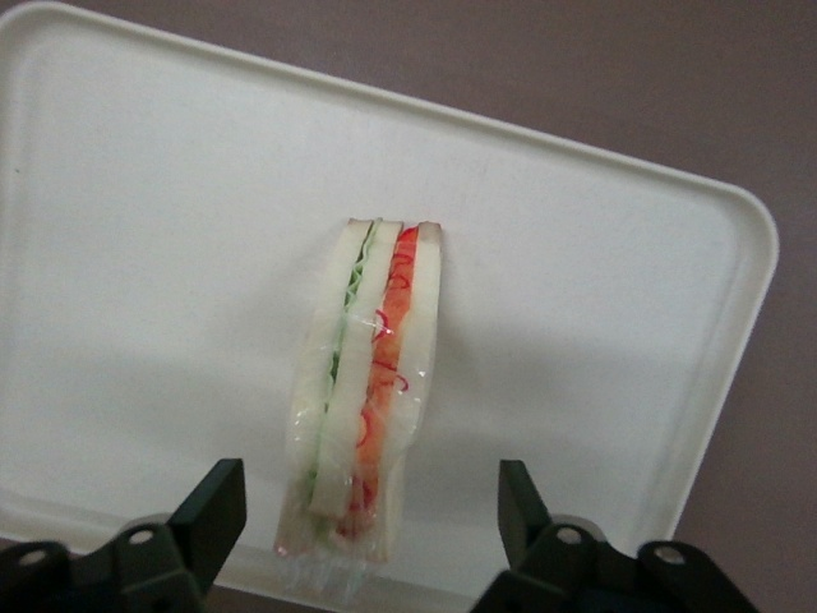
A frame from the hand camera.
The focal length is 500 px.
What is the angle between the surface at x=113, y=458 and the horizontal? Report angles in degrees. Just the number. 0
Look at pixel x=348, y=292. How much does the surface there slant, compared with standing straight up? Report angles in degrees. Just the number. 40
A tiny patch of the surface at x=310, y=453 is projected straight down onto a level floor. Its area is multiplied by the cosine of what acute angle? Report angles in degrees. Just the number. 27
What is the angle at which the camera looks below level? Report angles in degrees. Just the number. 81
